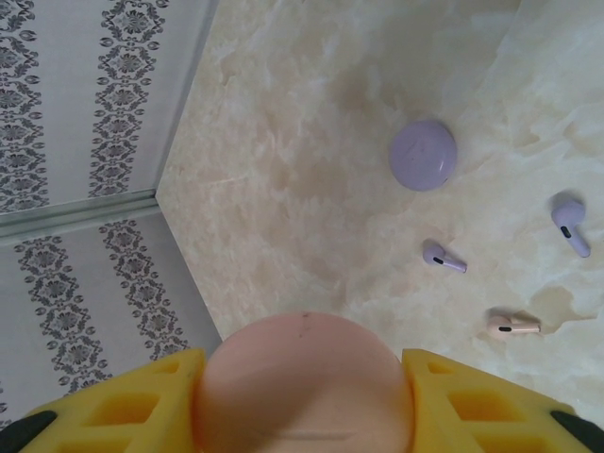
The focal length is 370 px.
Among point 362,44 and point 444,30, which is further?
point 362,44

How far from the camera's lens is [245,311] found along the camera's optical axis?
1.816 ft

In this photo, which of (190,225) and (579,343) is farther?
(190,225)

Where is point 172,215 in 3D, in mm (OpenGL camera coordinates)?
(-239, 27, -681)

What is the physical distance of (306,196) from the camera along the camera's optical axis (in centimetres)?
38.7

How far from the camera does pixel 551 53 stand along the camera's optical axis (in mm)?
203

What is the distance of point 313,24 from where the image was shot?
32.3 cm

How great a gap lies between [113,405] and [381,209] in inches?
10.86

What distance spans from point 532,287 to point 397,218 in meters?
0.109

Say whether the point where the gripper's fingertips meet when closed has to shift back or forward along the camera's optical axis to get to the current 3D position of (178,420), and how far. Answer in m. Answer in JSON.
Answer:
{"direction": "back", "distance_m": 0.030}

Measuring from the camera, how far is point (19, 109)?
1.515 ft

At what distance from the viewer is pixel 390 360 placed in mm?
79

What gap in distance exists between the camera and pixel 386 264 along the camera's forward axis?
328 mm

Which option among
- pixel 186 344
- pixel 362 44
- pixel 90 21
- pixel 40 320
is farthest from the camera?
pixel 186 344

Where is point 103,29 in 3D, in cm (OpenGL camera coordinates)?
(-22.9, 23.1, -42.2)

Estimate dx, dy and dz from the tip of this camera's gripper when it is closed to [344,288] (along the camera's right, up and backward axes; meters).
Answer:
(0.043, -0.023, -0.283)

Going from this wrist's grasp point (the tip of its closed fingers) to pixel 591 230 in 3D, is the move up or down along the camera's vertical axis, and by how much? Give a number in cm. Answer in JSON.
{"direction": "up", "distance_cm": 3.5}

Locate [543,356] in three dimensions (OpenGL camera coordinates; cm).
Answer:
(16.1, -8.4, -24.6)

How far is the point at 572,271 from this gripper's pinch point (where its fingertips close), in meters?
0.206

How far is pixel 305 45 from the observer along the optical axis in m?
0.336

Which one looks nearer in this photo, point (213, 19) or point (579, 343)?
point (579, 343)

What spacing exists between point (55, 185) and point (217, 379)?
680mm

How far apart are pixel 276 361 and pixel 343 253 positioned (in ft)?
0.981

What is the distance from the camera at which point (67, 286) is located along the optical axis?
2.096ft

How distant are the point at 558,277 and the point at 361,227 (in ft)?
0.513

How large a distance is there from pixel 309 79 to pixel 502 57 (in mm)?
171

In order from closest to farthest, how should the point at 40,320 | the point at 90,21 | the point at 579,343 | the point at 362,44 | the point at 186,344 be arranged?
1. the point at 579,343
2. the point at 362,44
3. the point at 90,21
4. the point at 40,320
5. the point at 186,344
